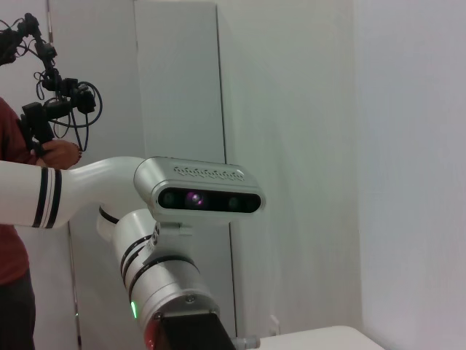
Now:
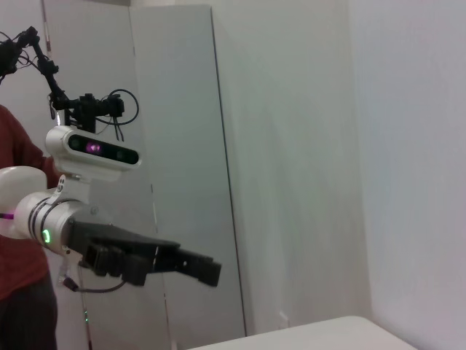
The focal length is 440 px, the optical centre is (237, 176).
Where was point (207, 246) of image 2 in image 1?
[201, 246]
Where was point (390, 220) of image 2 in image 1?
[385, 231]
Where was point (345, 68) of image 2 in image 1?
[347, 74]
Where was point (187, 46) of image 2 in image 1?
[190, 43]
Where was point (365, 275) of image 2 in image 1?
[358, 284]
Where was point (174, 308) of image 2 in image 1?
hidden
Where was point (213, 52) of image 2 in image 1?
[216, 50]
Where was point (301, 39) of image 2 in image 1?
[304, 42]
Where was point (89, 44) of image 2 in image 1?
[92, 37]
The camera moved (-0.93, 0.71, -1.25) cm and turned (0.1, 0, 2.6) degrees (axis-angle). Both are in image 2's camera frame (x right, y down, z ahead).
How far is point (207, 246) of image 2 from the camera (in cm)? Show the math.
Same point in image 1: (201, 246)
Lens distortion: small
Corrected for the turn = (201, 246) rotated by (-0.1, 0, -2.6) degrees = (204, 248)
Disparity in x = 204 - 207 = -3 px, too small to triangulate
Depth by eye: about 204.4 cm
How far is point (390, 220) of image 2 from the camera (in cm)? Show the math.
Same point in image 1: (385, 231)
Lens distortion: small
Corrected for the turn = (385, 231) rotated by (-0.1, 0, -2.6) degrees = (387, 225)
Disparity in y = 225 - 220 = 5 px, too small to triangulate
Depth by eye: about 74.9 cm
